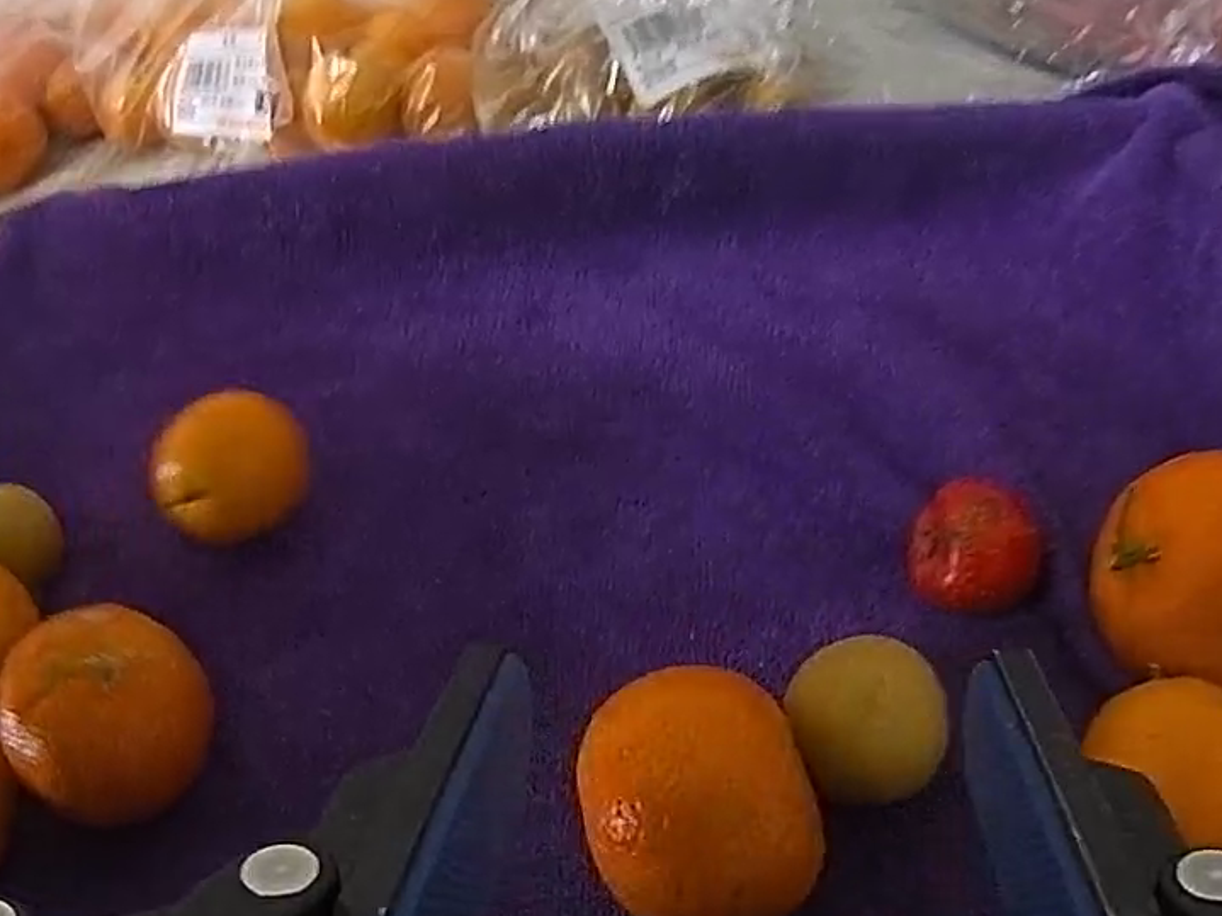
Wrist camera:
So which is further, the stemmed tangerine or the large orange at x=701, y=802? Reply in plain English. Of the stemmed tangerine and the large orange at x=701, y=802, the camera is farther from the stemmed tangerine.
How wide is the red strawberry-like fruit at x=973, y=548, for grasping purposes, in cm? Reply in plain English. For the red strawberry-like fruit at x=973, y=548, the width is 2.5 cm.
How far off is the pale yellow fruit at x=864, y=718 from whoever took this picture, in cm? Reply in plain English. The depth of the pale yellow fruit at x=864, y=718 is 15.2 cm.
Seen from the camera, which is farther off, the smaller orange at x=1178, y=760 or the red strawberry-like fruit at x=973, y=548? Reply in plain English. When the smaller orange at x=1178, y=760 and the red strawberry-like fruit at x=973, y=548 are compared by camera distance, the farther is the red strawberry-like fruit.
